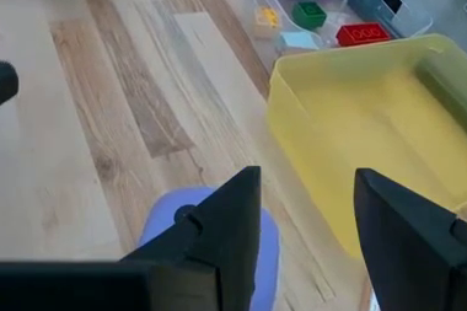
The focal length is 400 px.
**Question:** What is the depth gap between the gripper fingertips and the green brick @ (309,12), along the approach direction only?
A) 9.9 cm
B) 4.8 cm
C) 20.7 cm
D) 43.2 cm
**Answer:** D)

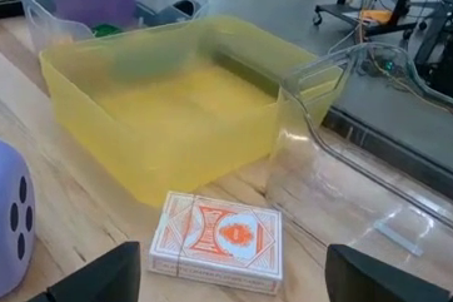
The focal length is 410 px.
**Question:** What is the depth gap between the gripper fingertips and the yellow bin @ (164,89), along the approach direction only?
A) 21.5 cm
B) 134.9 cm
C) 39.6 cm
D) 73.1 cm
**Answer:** C)

